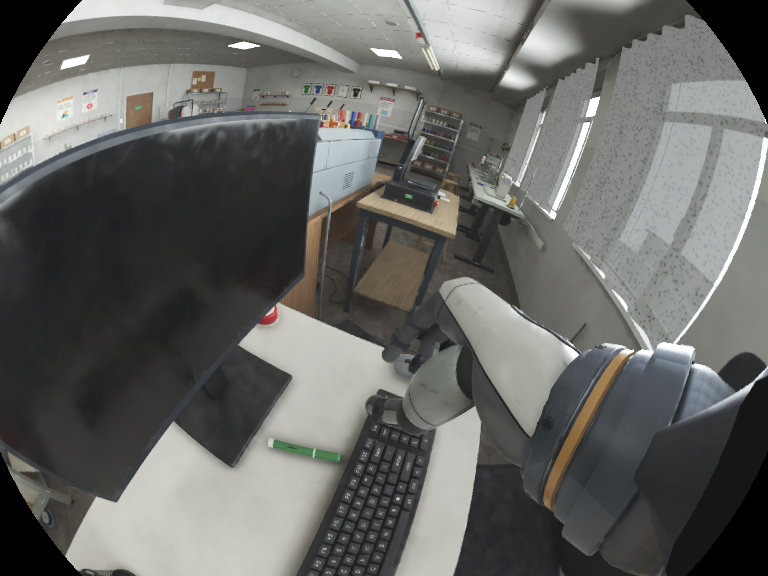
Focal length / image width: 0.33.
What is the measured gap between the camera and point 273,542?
208 millimetres

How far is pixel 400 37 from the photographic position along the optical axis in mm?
2665

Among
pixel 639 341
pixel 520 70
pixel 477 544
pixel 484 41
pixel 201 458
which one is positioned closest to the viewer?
pixel 201 458

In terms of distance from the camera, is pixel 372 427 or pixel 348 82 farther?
pixel 348 82

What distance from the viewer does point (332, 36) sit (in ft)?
9.579

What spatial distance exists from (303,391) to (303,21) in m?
4.844

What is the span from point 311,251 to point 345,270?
91.5 centimetres

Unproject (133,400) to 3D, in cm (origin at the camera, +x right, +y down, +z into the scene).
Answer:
(-26.6, 12.0, 15.2)

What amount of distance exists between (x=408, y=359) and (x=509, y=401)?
46.9cm

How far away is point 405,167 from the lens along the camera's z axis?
1370 mm

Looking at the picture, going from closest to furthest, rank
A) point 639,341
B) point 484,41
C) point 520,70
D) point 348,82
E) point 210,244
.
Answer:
point 210,244 < point 639,341 < point 484,41 < point 520,70 < point 348,82

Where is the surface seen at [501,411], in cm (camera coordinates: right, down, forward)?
(3.6, 3.8, 6.5)

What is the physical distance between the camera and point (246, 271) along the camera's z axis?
1.042 ft

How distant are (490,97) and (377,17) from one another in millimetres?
4008

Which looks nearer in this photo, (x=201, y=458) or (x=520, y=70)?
(x=201, y=458)

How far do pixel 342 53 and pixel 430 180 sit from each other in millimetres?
4054

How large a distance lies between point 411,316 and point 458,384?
8.5cm

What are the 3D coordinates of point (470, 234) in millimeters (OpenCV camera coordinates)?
(1089, -674, 2994)

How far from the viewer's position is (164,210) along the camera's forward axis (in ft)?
0.512

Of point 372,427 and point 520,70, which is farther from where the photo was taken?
point 520,70

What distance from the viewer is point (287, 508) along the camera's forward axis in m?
0.262

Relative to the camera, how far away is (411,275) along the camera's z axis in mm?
1872

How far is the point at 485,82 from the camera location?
12.931ft
